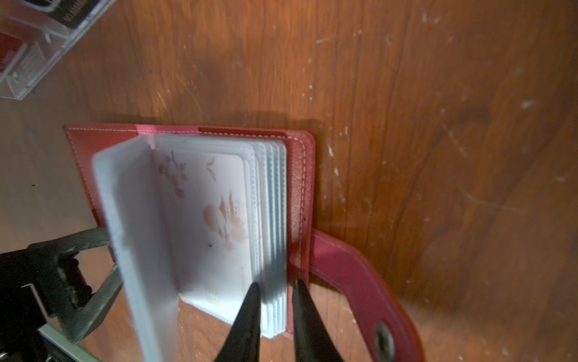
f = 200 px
The direct distance between the red card holder at pixel (297, 188) and pixel (277, 248) works out to 26 mm.
The camera is separated from pixel (188, 344) by 164 mm.
The camera sees the red card holder at pixel (297, 188) at a depth of 85 mm.
A string stretched from pixel (107, 83) to pixel (264, 261) would measure 133 mm.
Relative to the camera, pixel (264, 261) sits at a depth of 86 mm.
Between pixel (107, 83) and pixel (231, 113), the one closer to the camera is pixel (231, 113).
Comparing pixel (277, 248) with pixel (404, 48), the nearer to the camera is pixel (404, 48).
Pixel (465, 194) and pixel (188, 344) are 205 mm apart.
